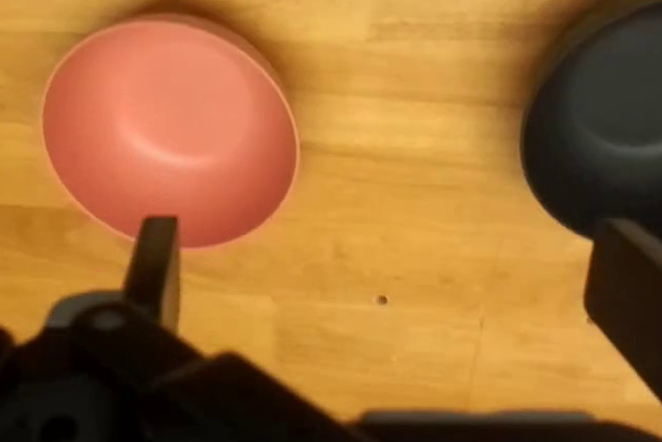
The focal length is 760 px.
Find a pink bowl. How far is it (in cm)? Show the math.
Pixel: (170, 131)
Edge pixels: (43, 131), (296, 131)
Apparent span = 296 - 43 = 253 px
Actual span ≈ 16.9 cm
Depth = focal length × actual span / apparent span = 760 × 16.9 / 253 = 50.8 cm
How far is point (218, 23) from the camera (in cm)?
51.1
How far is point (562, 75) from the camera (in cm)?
47.3
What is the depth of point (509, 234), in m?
0.561
